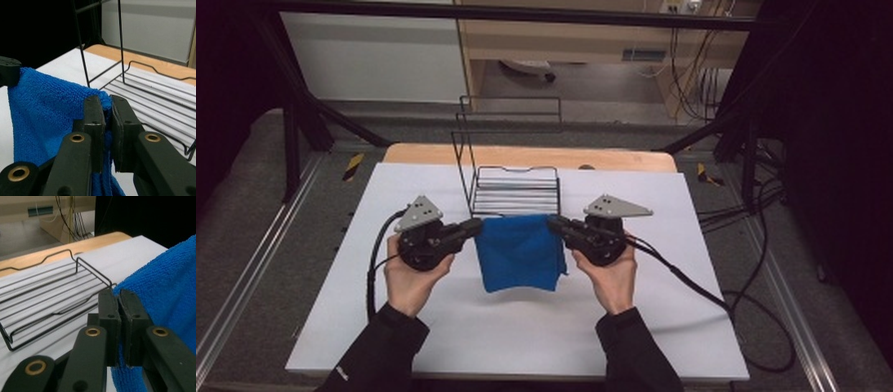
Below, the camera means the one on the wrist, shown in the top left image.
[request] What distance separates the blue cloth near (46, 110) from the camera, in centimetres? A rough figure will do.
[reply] 16 centimetres
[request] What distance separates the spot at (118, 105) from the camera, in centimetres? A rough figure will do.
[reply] 10 centimetres
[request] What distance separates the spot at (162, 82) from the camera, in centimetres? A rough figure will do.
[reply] 42 centimetres
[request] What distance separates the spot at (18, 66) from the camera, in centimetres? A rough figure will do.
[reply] 18 centimetres
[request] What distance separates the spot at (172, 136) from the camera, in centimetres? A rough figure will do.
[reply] 30 centimetres
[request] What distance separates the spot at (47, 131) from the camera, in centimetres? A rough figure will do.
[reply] 16 centimetres
